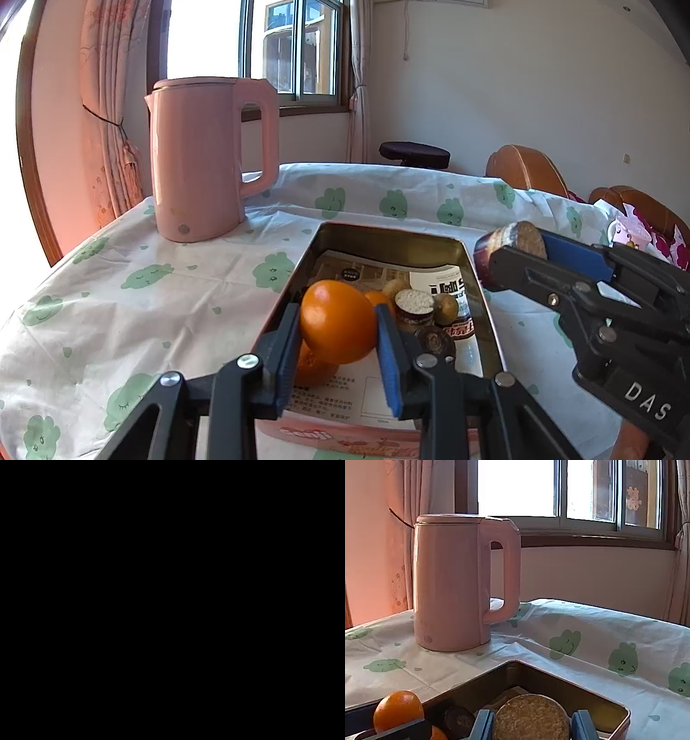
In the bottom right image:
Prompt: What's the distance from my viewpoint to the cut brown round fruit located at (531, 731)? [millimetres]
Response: about 101 millimetres

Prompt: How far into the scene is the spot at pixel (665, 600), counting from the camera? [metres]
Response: about 2.108 metres

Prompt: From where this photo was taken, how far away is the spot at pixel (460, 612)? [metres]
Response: about 0.425 metres

